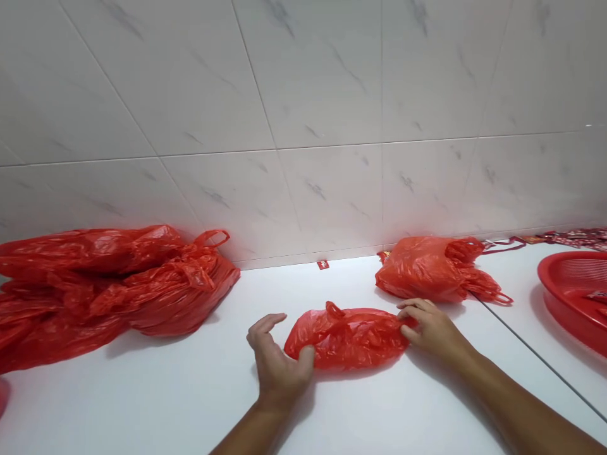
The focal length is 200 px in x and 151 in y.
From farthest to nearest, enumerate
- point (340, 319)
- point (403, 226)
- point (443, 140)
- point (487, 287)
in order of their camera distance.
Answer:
1. point (403, 226)
2. point (443, 140)
3. point (487, 287)
4. point (340, 319)

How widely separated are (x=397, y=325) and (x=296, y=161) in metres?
0.515

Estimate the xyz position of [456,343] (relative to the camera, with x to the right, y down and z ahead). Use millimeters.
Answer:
(229, 235, 255)

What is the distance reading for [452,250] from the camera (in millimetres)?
446

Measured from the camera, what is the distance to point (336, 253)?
2.255 ft

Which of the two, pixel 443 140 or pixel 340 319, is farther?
pixel 443 140

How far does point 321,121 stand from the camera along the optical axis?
0.438 meters

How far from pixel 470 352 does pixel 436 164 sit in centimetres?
53.4

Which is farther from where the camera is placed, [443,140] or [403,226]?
[403,226]

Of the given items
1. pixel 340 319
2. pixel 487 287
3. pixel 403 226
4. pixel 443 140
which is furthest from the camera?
pixel 403 226

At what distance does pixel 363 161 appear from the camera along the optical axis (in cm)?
47.9

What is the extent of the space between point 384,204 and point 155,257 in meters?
0.611

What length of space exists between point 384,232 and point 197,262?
0.506m

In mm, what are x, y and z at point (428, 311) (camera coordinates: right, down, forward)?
(212, 194, 302)

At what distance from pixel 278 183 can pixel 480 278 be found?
0.592 metres

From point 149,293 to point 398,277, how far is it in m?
0.497

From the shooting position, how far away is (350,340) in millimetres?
359

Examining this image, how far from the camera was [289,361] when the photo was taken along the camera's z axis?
0.970ft

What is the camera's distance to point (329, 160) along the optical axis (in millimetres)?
490

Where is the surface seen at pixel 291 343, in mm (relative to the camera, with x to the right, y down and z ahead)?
(-15, 246, 336)

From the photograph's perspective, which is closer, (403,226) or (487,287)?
(487,287)

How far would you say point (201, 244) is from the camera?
0.631m

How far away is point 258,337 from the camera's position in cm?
31.7
